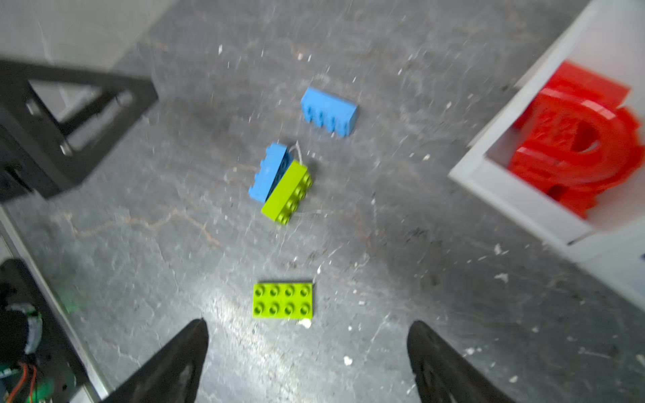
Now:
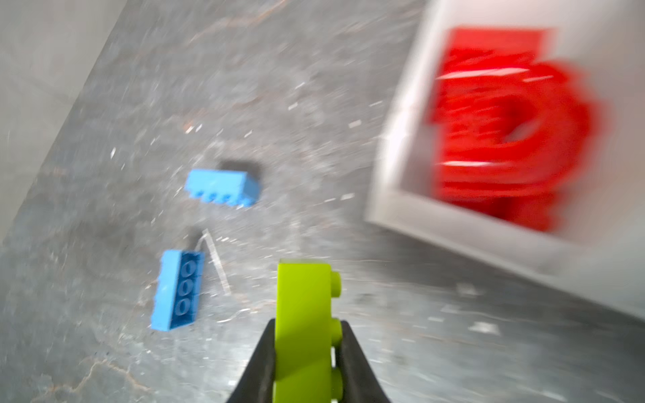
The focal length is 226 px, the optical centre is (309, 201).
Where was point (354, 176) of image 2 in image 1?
[437, 144]
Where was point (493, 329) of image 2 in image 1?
[509, 280]
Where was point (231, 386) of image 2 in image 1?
[294, 261]
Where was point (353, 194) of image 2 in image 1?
[430, 157]
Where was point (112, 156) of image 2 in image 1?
[219, 52]
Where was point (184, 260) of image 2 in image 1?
[284, 157]
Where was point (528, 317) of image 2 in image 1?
[534, 279]
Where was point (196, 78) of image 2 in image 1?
[316, 15]
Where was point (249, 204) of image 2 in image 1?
[344, 134]
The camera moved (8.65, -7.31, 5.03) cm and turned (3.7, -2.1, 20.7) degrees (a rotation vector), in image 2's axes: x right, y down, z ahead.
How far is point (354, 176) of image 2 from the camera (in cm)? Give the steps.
In image 1: (437, 144)
Lens distortion: small
With the camera's turn undone = (437, 144) rotated by (-3.7, 2.1, -20.7) degrees = (419, 115)
Shift in x = 419 − 354 = 65 px
Pixels from centre = 419 − 309 = 110 px
Depth = (focal length × move right − pixels from centre × move ahead) ÷ shift = (226 × 8.65 − 110 × 5.03) ÷ 65 = (1954.9 − 553.3) ÷ 65 = 1401.6 ÷ 65 = 21.6 cm
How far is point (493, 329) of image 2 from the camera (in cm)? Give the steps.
In image 1: (509, 280)
Lens distortion: small, but non-square pixels can throw off triangulation
Depth ≈ 15.7 cm
